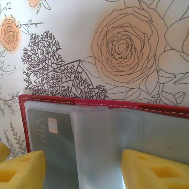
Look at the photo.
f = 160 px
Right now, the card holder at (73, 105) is 3.3 cm from the gripper tips.
